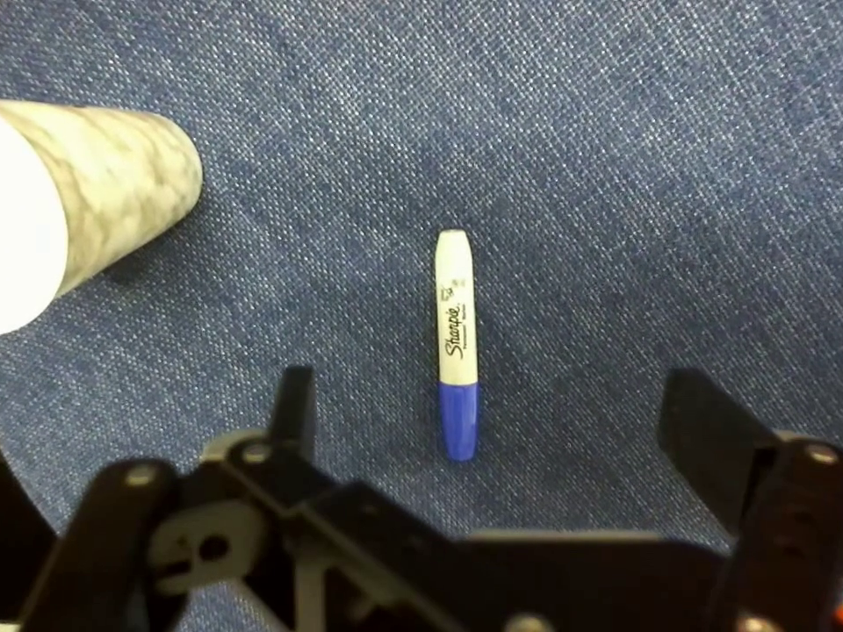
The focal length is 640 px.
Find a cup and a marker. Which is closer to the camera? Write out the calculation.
Cup: at (5, 194), depth ≈ 22.9 cm
Marker: at (458, 387), depth ≈ 36.4 cm
Comparison: 22.9 < 36.4
Closer to the camera: cup
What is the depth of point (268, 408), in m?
0.408
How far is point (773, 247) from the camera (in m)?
0.322
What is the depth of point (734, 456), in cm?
12.9
